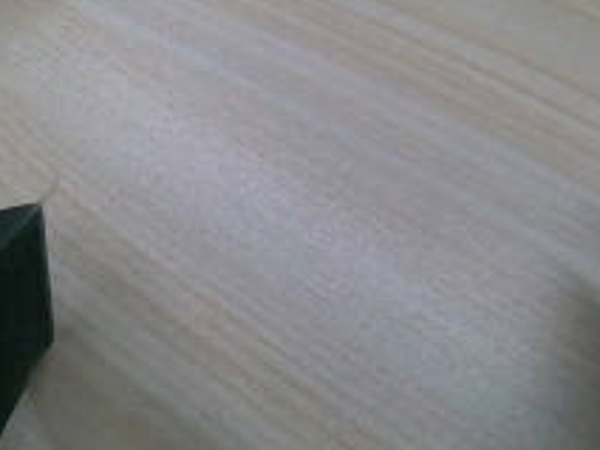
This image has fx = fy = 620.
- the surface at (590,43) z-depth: 125 mm
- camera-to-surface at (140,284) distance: 102 mm
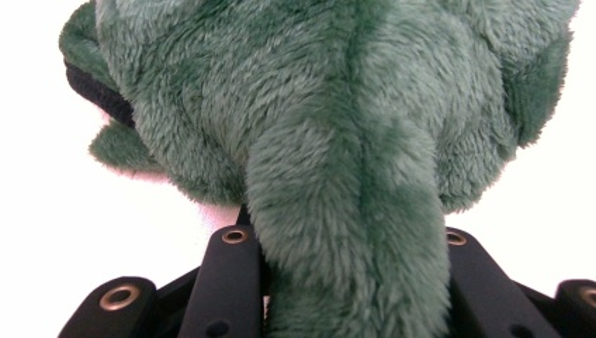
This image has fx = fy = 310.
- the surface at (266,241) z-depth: 72 mm
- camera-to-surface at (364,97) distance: 70 mm
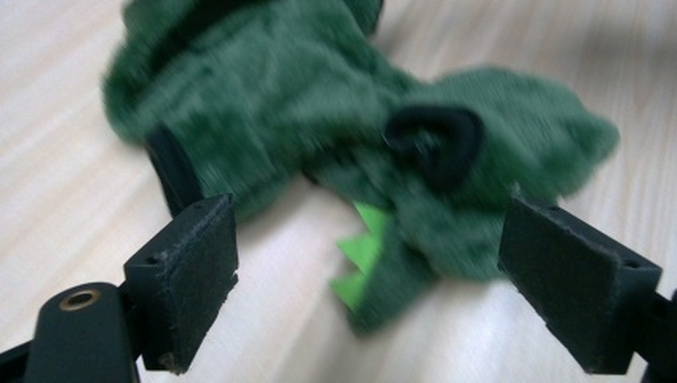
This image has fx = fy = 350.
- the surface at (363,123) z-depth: 149 mm
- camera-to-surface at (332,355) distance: 142 mm
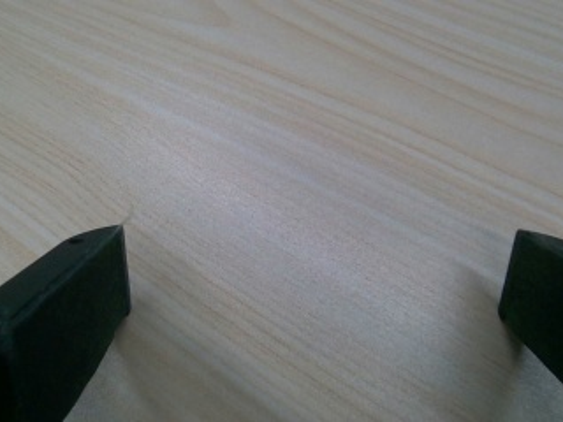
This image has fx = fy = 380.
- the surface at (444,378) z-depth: 89 mm
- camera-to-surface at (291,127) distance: 123 mm
